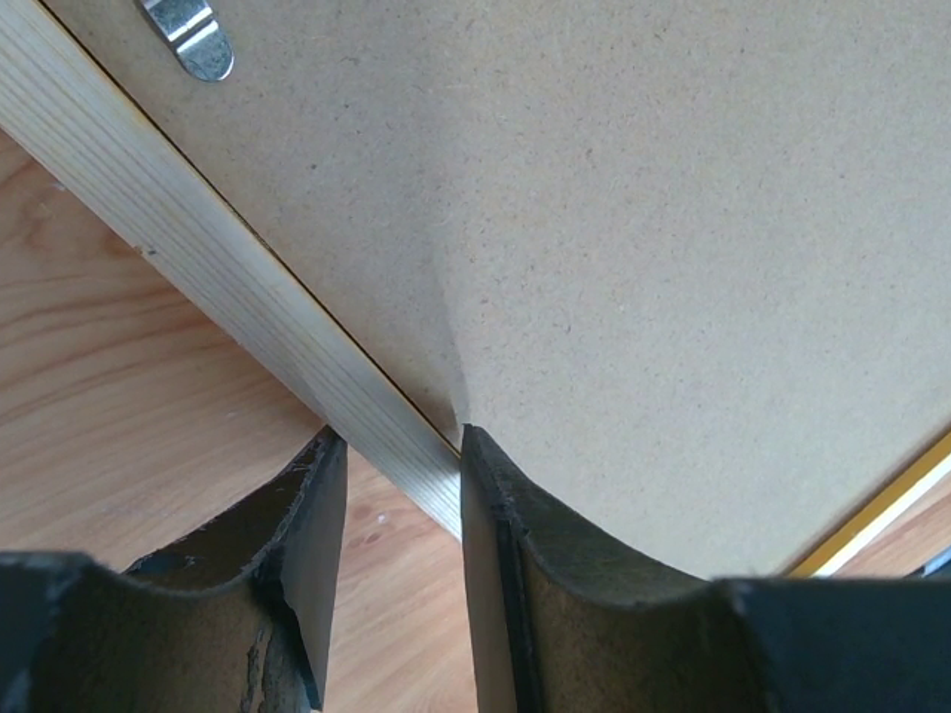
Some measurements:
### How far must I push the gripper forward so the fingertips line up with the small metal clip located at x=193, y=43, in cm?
Estimated 2.3 cm.

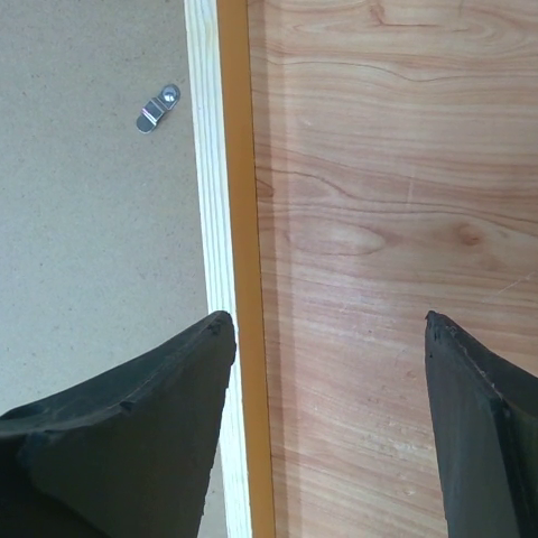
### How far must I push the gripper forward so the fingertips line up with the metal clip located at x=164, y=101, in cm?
Estimated 9.1 cm.

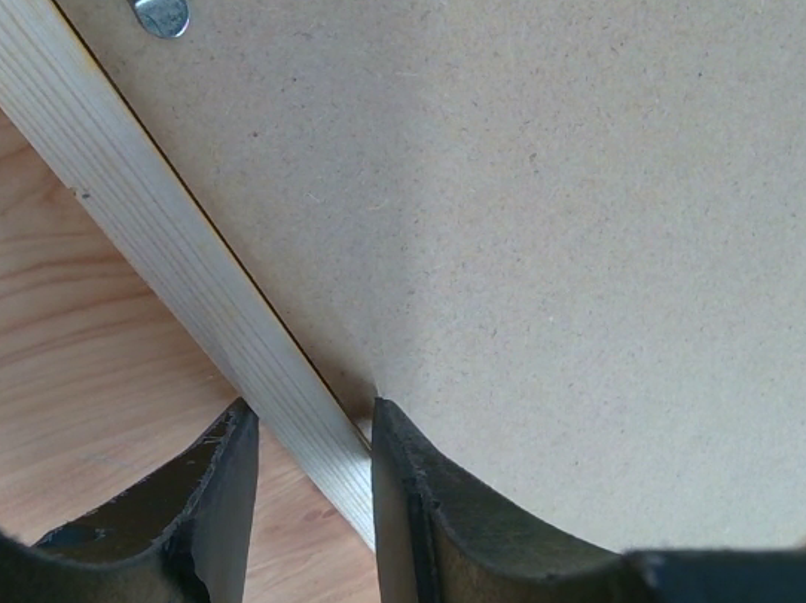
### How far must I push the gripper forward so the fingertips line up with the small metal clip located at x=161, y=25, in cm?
Estimated 2.8 cm.

